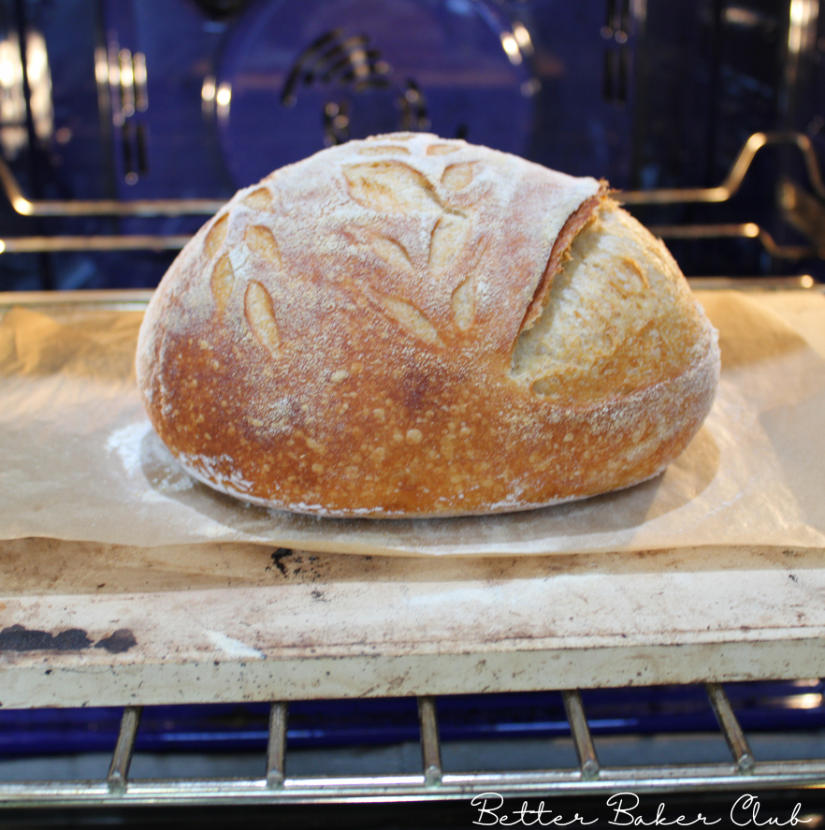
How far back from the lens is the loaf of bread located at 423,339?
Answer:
46.6 cm.
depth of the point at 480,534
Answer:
47.9 cm.
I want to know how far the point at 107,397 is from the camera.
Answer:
57.9 cm.
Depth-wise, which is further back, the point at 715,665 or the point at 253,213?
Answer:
The point at 253,213.
